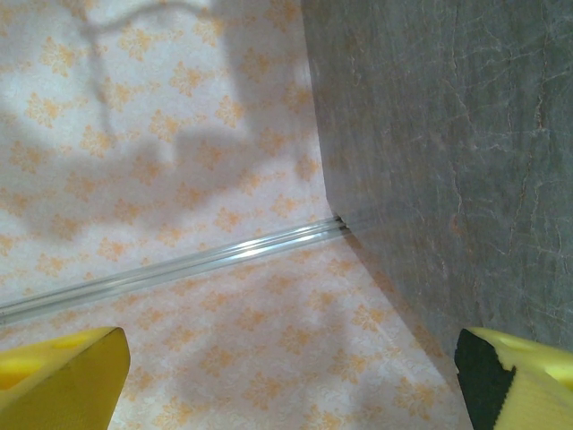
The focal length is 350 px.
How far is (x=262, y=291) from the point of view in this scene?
66.4cm

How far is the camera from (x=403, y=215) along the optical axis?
16.14 inches

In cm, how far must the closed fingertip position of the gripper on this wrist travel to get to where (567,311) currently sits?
21.4

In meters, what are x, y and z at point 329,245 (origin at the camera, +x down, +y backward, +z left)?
(0.064, -0.756, -0.102)

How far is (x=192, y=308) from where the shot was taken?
2.159 feet

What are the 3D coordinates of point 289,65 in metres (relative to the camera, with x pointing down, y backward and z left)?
(-0.272, -0.636, -0.014)

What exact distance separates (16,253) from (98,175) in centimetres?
23.7

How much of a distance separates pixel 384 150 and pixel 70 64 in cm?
52.1

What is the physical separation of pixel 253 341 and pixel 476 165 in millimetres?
429

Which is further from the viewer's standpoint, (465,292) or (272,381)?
(272,381)

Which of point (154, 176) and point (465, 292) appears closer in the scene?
point (465, 292)

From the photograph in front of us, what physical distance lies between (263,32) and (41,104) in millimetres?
394

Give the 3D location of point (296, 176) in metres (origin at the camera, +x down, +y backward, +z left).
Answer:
(-0.081, -0.735, -0.030)

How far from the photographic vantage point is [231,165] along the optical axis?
697 millimetres

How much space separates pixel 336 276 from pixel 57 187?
1.790 ft

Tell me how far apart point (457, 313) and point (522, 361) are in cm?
30.9

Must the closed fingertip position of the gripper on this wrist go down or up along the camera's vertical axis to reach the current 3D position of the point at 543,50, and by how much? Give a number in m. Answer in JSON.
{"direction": "up", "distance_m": 0.123}

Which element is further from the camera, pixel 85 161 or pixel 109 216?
pixel 109 216

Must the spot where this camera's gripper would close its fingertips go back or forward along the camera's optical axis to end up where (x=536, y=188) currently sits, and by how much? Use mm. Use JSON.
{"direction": "forward", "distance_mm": 120}

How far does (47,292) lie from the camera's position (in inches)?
28.78

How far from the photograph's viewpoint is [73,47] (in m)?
0.56

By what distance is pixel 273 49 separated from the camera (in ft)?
2.03

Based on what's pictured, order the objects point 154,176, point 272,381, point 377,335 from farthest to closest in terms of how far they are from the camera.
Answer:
point 154,176 → point 377,335 → point 272,381

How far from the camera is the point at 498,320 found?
28.3 centimetres

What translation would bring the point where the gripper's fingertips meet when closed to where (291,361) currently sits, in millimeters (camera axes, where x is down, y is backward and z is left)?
(179, -423, -12)

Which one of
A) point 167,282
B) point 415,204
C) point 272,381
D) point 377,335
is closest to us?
point 415,204

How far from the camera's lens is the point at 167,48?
0.59 metres
